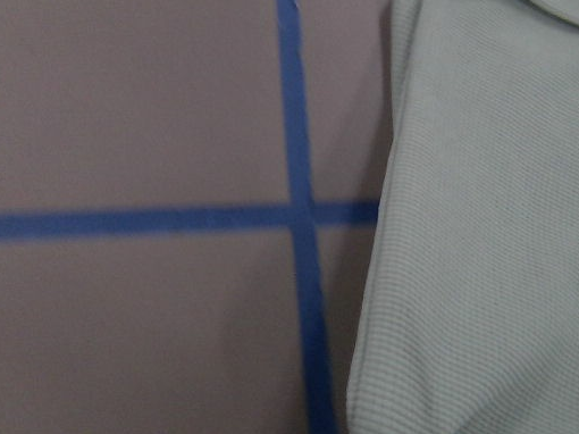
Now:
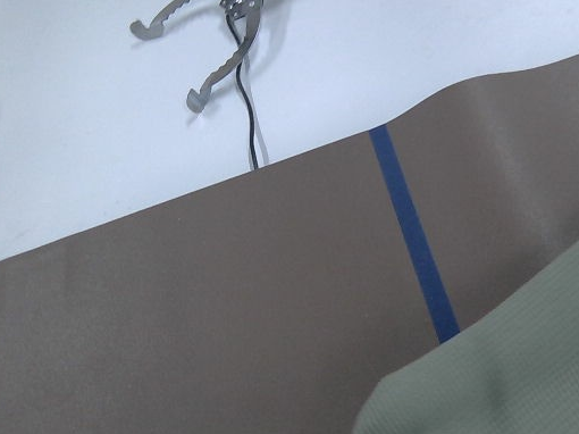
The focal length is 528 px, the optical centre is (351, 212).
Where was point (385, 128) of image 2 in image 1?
out of view
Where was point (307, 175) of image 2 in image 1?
out of view
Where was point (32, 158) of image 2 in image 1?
out of view
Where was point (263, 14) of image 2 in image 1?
out of view
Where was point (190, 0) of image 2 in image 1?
out of view
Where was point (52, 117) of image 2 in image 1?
out of view
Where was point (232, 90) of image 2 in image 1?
out of view
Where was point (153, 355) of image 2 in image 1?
out of view
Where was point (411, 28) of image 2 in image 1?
out of view
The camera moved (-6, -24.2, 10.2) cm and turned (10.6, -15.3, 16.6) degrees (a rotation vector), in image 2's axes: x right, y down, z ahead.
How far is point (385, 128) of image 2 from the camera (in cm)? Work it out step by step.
Same point in image 1: out of view, so can't triangulate
Estimated depth ≈ 29.1 cm
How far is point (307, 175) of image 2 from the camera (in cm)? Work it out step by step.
Same point in image 1: out of view, so can't triangulate
Estimated depth ≈ 29.1 cm
